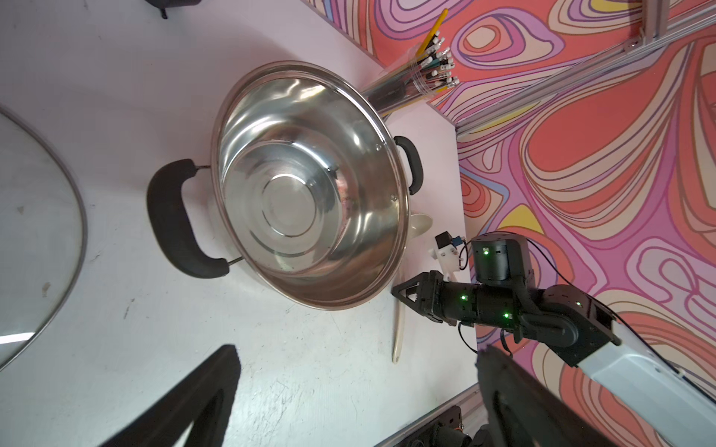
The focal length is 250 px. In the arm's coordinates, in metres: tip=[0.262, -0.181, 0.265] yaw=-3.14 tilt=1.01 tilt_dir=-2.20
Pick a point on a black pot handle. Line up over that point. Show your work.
Black pot handle: pixel (185, 255)
Spot straight below the gripper: (199, 320)
Error right in the picture ≈ -0.043 m
Error up in the picture ≈ 0.047 m
Picture right, in the arm's axes = (cos(yaw), sin(yaw)) = (cos(-3.14), sin(-3.14)) = (-1.000, -0.002)
Picture up, in the arm's axes = (-sin(yaw), cos(yaw)) = (0.002, -1.000)
Move = error right × picture right + error up × picture up = -0.043 × (-1.000, -0.002) + 0.047 × (0.002, -1.000) = (0.043, -0.047) m
Goal = tip + move = (0.262, -0.181) + (0.043, -0.047) = (0.305, -0.228) m
Distance to move = √(0.043² + (-0.047)²) = 0.064 m
Already lined up (within 0.02 m)? 0.064 ≥ 0.02, so no
